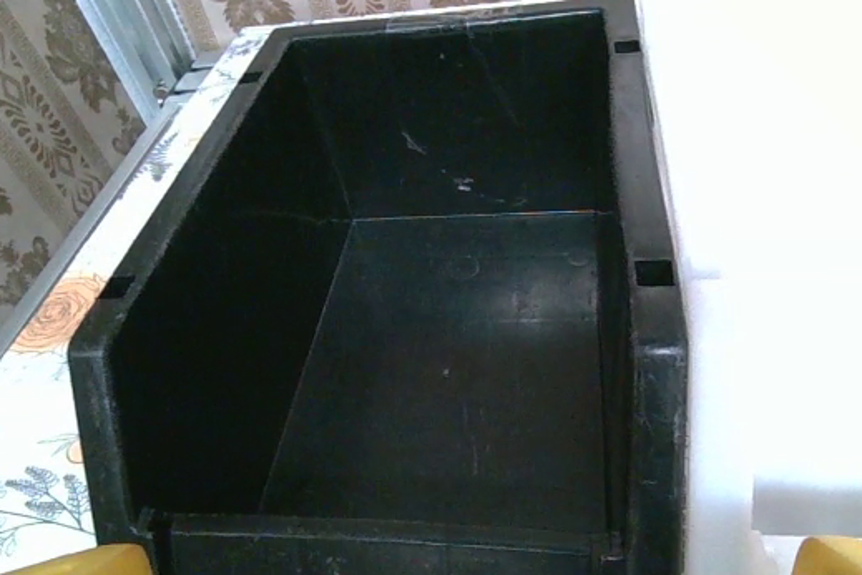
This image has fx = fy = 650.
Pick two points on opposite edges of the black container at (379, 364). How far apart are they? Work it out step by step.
Physical size ≈ 11.9 cm
Edges: (75, 337), (685, 337)
Apparent size = 685 - 75 = 610 px
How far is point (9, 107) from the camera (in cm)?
34.7
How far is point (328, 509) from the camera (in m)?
0.18
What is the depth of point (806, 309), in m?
0.21
